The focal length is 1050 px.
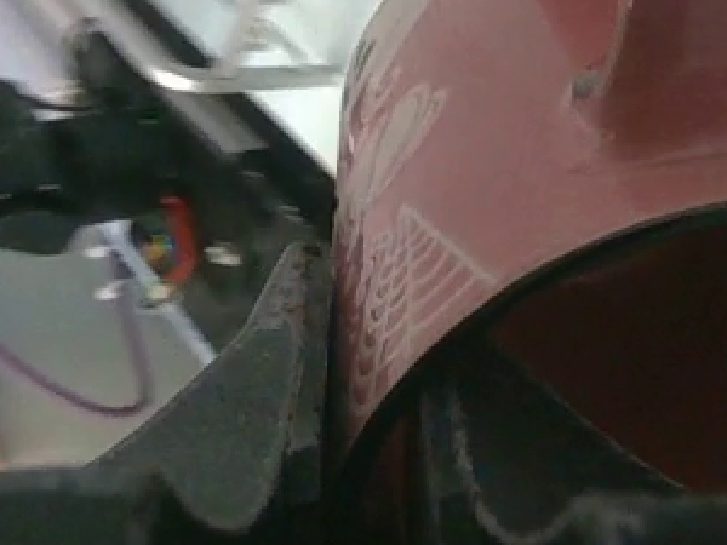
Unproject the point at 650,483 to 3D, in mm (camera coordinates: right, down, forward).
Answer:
(21, 15, 79)

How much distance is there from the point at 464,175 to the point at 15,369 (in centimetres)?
77.9

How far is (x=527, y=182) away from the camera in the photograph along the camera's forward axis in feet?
0.320

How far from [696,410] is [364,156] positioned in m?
0.058

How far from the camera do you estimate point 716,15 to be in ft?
0.279

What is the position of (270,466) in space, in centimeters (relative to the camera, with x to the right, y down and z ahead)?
(-0.7, 1.4, 7.8)

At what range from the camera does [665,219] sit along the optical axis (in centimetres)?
8.7

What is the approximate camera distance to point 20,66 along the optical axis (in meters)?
0.736

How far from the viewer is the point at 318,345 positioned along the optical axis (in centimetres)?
10.9

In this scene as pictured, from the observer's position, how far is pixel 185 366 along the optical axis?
0.647 m

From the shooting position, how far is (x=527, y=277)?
9.0 cm

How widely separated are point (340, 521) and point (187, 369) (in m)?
0.552

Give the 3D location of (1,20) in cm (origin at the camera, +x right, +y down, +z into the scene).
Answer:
(-26.2, -18.3, 74.5)

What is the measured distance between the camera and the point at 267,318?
115mm

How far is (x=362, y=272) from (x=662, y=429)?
5.5 centimetres

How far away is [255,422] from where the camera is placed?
8.8 centimetres

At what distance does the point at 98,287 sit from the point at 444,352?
63.8 cm
